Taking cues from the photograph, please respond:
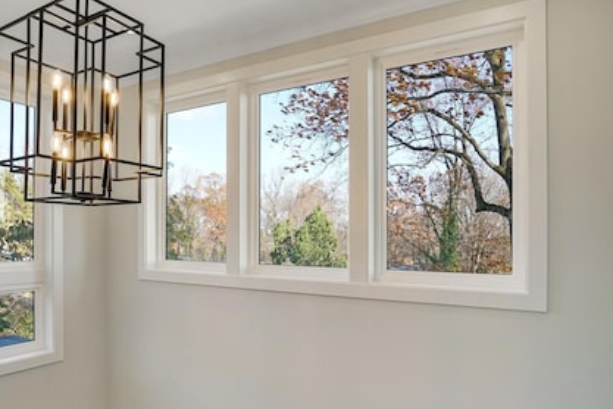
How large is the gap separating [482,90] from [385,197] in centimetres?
65

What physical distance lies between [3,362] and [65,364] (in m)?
0.43

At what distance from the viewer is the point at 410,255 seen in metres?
2.39

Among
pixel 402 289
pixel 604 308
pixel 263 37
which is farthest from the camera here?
pixel 263 37

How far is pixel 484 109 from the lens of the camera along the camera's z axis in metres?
2.29

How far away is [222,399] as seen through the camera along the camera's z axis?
2.73 m

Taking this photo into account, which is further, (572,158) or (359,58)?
(359,58)

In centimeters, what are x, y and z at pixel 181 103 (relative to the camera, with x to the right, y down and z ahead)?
(-86, -68, 315)

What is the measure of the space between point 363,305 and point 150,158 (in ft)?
5.95

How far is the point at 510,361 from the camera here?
206cm

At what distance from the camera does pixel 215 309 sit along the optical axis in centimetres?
280

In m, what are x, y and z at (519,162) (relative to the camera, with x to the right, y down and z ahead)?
(0.92, -0.17, 2.17)

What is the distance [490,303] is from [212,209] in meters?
1.72

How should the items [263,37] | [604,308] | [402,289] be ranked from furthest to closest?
[263,37]
[402,289]
[604,308]

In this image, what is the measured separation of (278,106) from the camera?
2.80 m

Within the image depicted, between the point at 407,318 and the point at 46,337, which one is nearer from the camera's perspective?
the point at 407,318

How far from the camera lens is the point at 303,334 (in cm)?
251

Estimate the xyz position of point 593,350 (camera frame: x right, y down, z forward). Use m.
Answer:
(1.13, 0.59, 1.93)

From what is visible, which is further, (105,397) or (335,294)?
(105,397)

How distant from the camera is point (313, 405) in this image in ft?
8.07

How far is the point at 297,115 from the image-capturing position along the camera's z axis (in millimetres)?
2740

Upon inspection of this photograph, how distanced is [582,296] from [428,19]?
1.39 m

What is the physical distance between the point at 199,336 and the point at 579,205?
2.14 m
